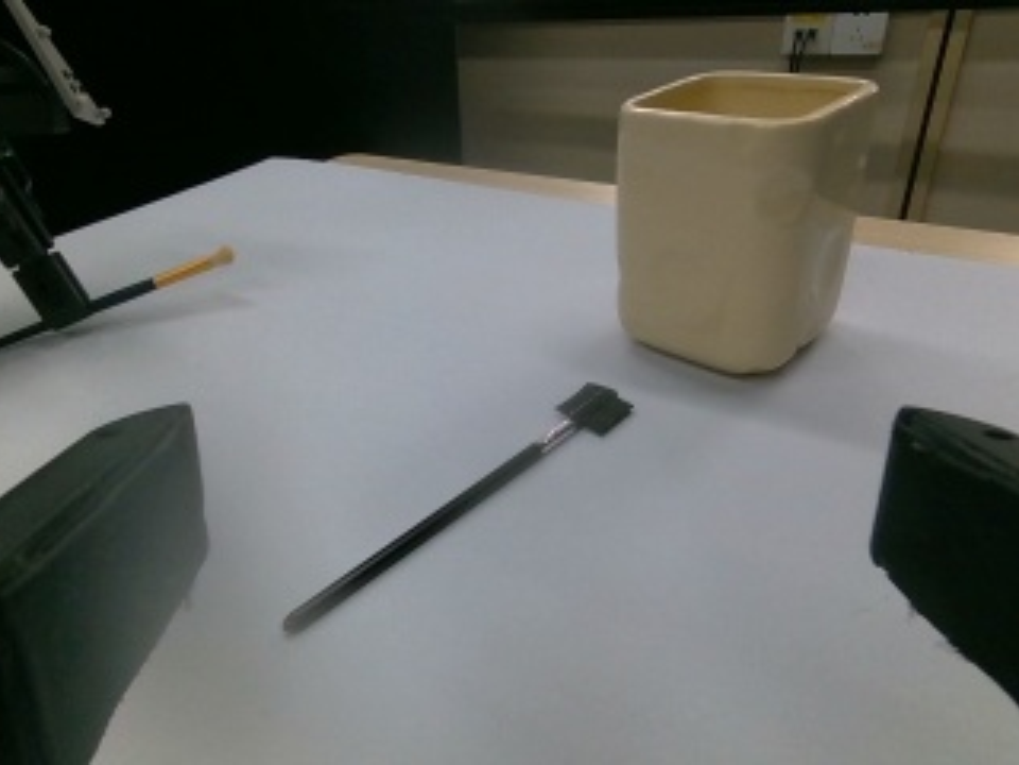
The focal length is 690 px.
Prompt: For this image, determine the depth of the cream square cup. Round it.
Response: Close to 26 centimeters.

Prompt: The length of the cream square cup is what? Round it.
Response: I'd guess 14 centimeters.

Prompt: Calculate the distance from the gold ferrule at (186,272) to the cream square cup at (733,218). Round it.
Response: roughly 33 centimeters

Prompt: Estimate the cream square cup's real width, not how big it looks in the image. Round it.
Response: roughly 10 centimeters

Prompt: Tell me how far into the scene the gold ferrule sits, measured from the camera. Round it.
Response: Estimated at 43 centimeters.

